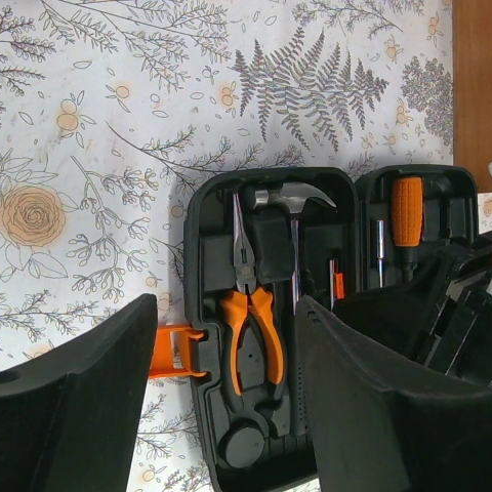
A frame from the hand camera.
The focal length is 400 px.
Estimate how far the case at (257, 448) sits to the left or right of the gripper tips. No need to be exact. 23 millimeters to the right
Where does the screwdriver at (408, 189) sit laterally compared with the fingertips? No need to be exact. 158 millimeters to the right
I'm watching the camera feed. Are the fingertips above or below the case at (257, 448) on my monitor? above
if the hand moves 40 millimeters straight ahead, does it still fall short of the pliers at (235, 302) yes
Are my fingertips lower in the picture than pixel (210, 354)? no
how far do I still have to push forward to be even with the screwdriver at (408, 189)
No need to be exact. 184 millimeters
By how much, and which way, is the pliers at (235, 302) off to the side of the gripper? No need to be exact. 5 millimeters to the right
